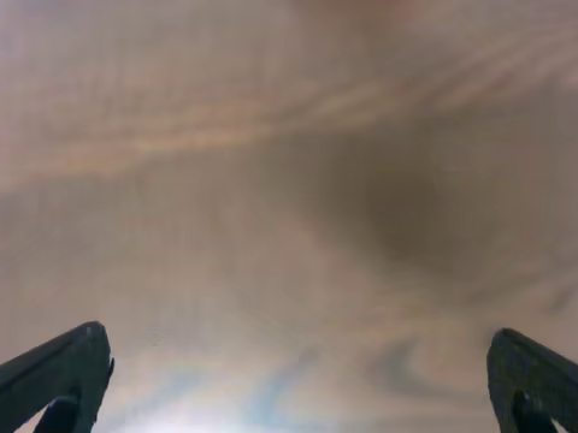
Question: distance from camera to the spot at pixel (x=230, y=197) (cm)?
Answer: Approximately 32.2cm.

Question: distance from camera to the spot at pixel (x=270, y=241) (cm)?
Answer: Approximately 30.7cm.

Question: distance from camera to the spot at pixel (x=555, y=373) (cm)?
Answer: Approximately 7.1cm.

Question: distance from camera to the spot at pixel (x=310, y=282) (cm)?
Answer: Approximately 29.4cm.

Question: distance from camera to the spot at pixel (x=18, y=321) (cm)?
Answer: Approximately 30.8cm.

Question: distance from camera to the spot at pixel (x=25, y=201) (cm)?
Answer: Approximately 34.1cm.

